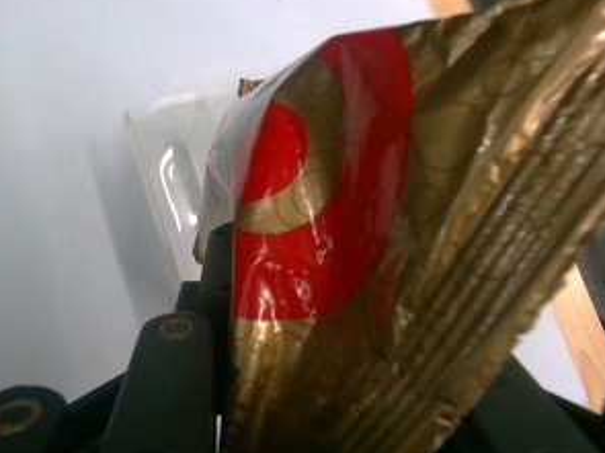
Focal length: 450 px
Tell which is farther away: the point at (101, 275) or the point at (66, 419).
The point at (101, 275)
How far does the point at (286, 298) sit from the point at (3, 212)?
24.7 cm
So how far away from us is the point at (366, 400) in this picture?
6.3 cm
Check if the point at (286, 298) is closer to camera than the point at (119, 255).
Yes
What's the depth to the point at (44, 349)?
24.1 cm
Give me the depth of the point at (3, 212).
24.7 cm
